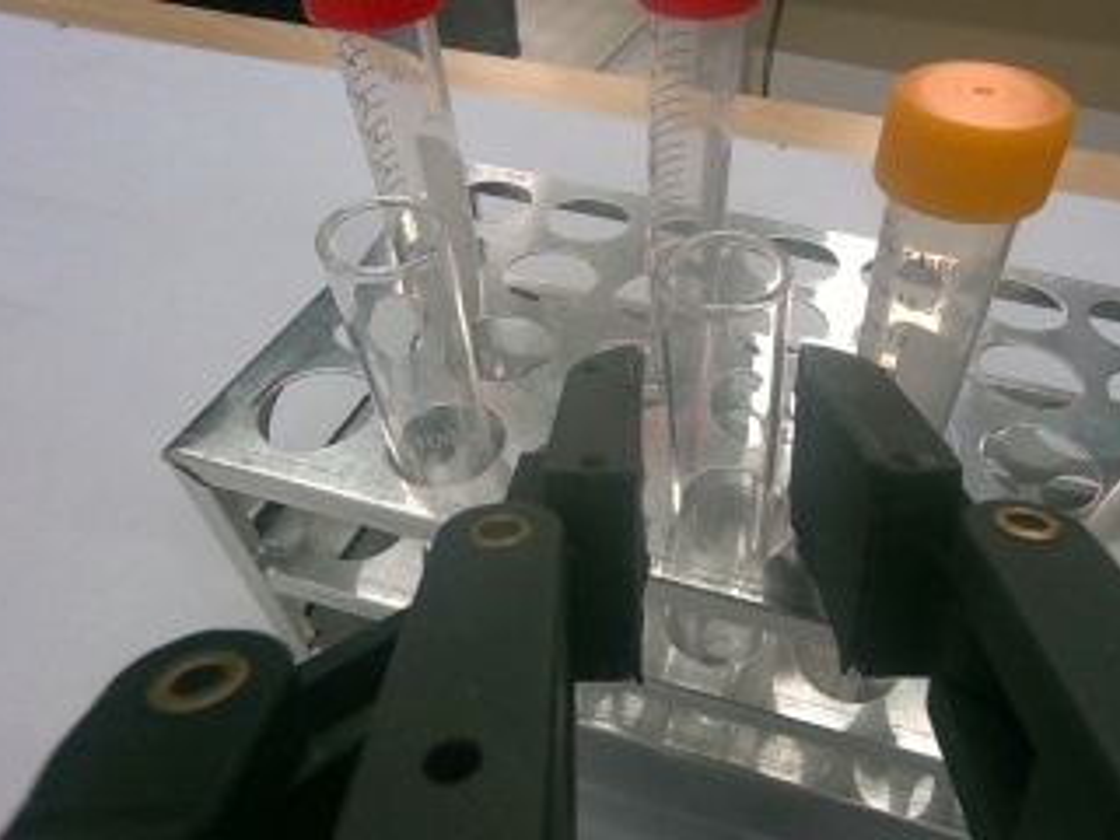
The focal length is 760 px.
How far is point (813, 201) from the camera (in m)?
0.323
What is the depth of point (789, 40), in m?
1.353
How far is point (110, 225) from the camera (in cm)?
28.3
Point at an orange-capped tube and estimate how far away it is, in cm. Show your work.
Pixel: (978, 120)
Opposite edges: (882, 362), (1000, 66)
Size in pixels = sqrt((1000 - 882)**2 + (362 - 66)**2) = 319 px
Physical size ~ 3.7 cm
Distance = focal length * physical size / size in pixels = 760 * 3.7 / 319 = 8.8 cm
